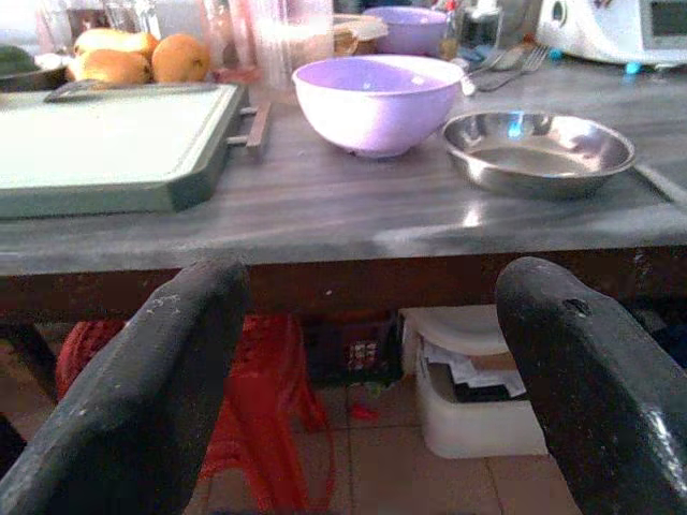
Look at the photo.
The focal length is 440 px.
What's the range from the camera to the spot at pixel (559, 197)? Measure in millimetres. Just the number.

296

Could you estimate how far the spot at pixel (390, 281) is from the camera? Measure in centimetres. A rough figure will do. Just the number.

29

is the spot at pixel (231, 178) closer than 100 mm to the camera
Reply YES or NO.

NO

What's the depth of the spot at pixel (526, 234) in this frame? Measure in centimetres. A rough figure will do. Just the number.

27

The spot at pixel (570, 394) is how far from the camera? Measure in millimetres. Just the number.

71

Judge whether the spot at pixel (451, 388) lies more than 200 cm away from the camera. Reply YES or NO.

NO

